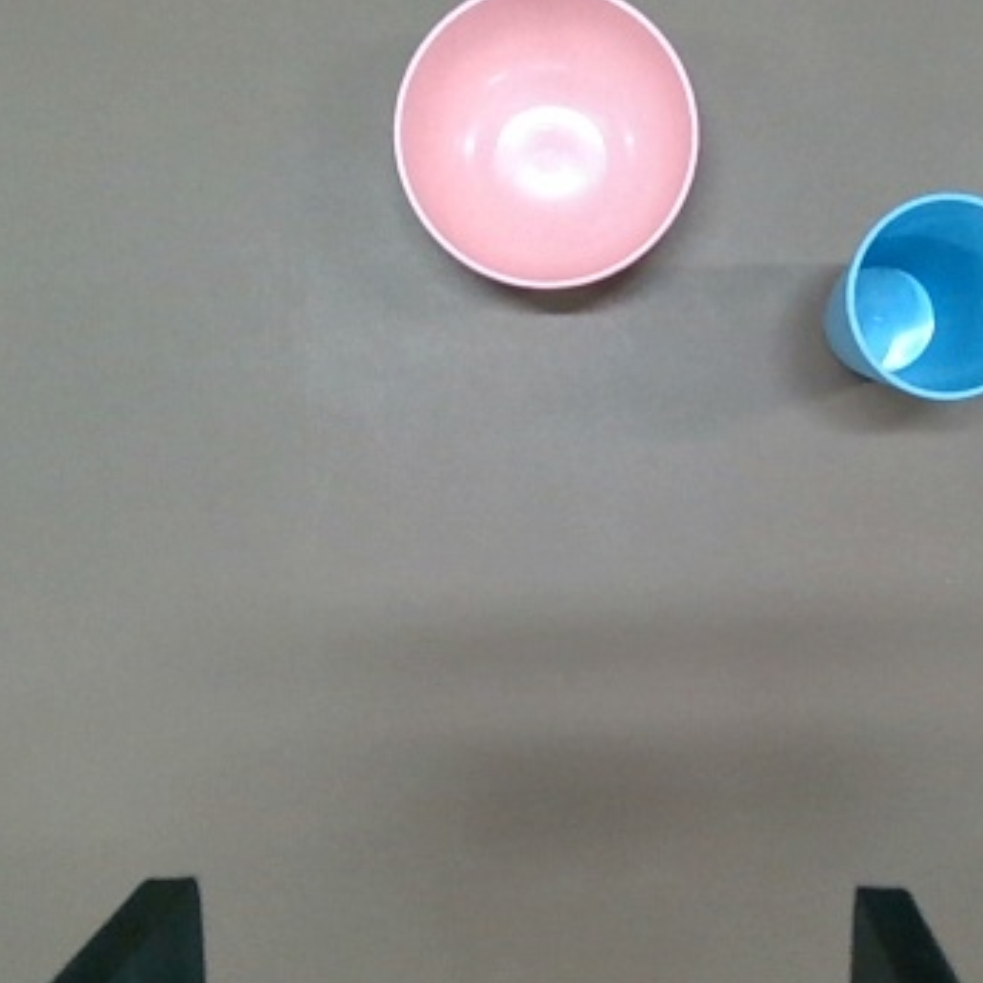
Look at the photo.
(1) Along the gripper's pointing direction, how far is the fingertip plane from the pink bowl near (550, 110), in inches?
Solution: ~15.4 inches
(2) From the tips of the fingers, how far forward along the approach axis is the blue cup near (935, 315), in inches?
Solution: ~15.5 inches
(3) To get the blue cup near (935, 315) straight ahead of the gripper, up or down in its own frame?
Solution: up
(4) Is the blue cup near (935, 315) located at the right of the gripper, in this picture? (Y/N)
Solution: Y
